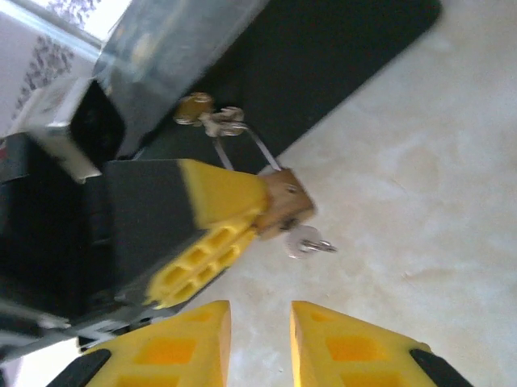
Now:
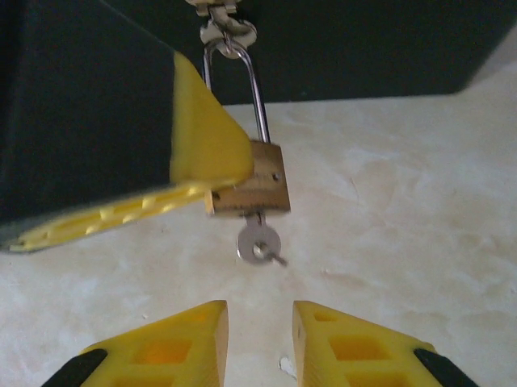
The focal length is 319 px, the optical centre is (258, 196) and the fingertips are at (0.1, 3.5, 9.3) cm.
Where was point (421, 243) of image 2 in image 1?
[491, 202]
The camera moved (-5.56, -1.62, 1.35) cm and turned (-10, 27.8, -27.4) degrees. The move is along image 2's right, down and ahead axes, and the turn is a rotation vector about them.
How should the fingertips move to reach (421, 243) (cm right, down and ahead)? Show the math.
Match in image 1: (491, 202)
Lens distortion: small
Without the rotation = (491, 202) rotated by (10, -27.8, 27.4) degrees = (298, 205)
Shift in x = 298 - 421 = -123 px
Pixels from centre = 298 - 258 = 40 px
Depth = (focal length * move right - pixels from centre * move ahead) / shift = (319 * (-5.56) - 40 * 1.35) / (-123) = (-1773.64 - 54) / (-123) = -1827.64 / (-123) = 14.9 cm
Right of the camera = (x - centre x) * depth / focal length = (421 - 258) * 14.9 / 319 = 7.6 cm
Down from the camera = (y - centre y) * depth / focal length = (243 - 196) * 14.9 / 319 = 2.2 cm
Offset = (right, down, depth) - fingertips = (7.6, 2.2, 14.9) - (0.1, 3.5, 9.3) = (7.5, -1.3, 5.6) cm
If I closed now, would that point be between the fingertips? no
